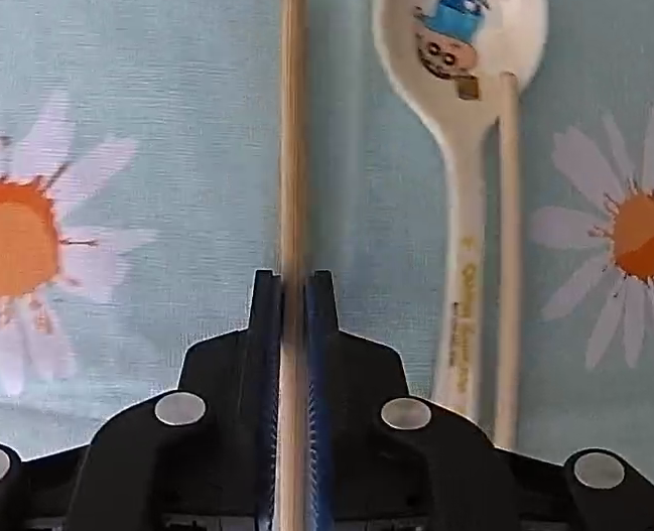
pixel 459,298 camera range: 13.1 cm
distance the wooden chopstick at 291,119 to pixel 459,298: 5.3 cm
the white ceramic spoon at 461,38–the loose pale chopstick at 508,250 distance: 5.1 cm
